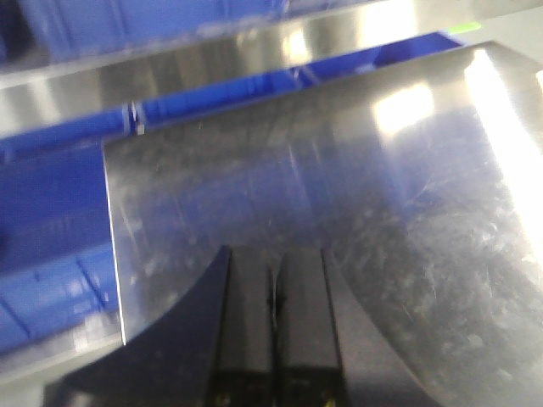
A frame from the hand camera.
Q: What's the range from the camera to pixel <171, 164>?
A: 0.478 m
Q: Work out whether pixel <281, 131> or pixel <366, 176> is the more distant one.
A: pixel <281, 131>
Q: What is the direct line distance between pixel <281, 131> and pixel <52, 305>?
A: 0.610 m
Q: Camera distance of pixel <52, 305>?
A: 0.822 m
